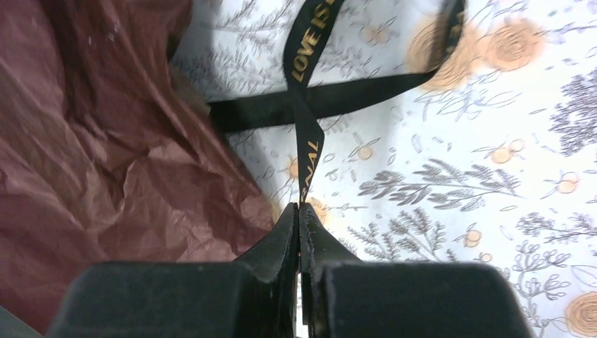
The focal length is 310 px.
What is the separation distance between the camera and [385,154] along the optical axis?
211 millimetres

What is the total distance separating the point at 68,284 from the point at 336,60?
0.226 m

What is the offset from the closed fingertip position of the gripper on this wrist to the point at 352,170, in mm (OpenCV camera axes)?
(37, -20, 68)

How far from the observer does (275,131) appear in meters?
0.217

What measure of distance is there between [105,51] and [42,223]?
11.6cm

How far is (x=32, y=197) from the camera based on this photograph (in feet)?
0.622

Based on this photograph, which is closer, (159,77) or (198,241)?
(159,77)

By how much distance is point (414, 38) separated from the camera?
0.190 m

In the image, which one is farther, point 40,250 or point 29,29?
point 40,250

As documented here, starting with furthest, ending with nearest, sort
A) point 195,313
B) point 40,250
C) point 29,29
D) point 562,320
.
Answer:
point 562,320 → point 40,250 → point 29,29 → point 195,313

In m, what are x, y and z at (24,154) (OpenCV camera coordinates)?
(-0.166, -0.011, 0.181)

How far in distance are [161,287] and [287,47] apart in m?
0.193

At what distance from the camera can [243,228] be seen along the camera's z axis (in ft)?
0.681

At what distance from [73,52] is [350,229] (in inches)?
7.92

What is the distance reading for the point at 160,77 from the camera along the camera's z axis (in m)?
0.158

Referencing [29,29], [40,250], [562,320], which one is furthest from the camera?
[562,320]

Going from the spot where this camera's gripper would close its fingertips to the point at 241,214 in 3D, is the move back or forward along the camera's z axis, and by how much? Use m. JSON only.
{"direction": "forward", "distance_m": 0.059}

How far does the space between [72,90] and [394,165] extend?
0.641ft

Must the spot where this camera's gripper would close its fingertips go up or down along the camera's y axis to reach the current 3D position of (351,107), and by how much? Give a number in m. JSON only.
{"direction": "up", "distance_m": 0.062}

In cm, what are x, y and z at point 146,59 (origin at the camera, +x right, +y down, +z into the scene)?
(-8.2, -6.0, 16.1)

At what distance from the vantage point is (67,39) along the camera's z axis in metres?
0.152

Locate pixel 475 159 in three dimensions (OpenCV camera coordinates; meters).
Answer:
(0.117, -0.009, 0.203)

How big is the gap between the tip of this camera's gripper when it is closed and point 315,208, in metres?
0.080

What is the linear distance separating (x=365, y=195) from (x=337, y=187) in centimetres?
2.1

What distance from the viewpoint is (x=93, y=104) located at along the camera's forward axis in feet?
0.544

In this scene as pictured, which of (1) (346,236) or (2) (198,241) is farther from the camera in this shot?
(1) (346,236)

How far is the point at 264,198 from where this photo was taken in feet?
0.665
